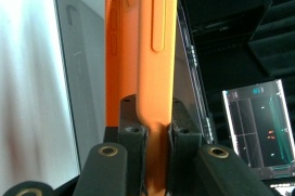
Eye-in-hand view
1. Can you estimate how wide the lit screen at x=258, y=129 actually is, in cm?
Approximately 35.8 cm
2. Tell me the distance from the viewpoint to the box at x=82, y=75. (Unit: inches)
Approximately 8.7 in
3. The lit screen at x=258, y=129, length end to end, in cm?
Approximately 59.9 cm
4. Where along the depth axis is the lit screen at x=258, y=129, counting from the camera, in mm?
Approximately 1489 mm
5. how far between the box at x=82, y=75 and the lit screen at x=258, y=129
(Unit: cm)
Approximately 156.2 cm
